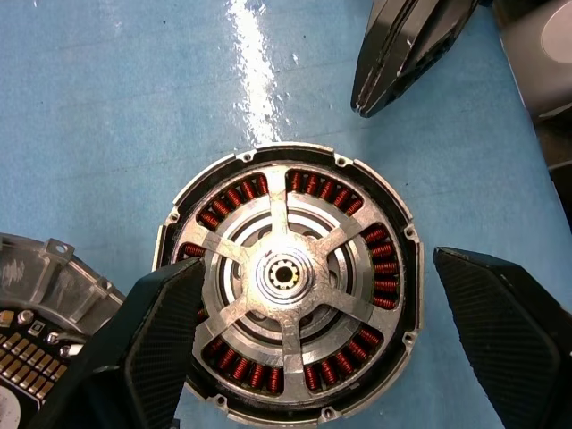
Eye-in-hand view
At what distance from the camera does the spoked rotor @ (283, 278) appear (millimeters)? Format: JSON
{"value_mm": 117}
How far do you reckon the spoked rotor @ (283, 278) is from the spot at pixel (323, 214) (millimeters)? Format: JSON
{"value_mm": 26}
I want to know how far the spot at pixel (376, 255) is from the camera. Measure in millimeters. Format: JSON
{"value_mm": 121}
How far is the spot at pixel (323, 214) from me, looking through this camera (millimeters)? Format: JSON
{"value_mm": 123}
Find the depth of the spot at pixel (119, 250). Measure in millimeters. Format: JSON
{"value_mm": 157}
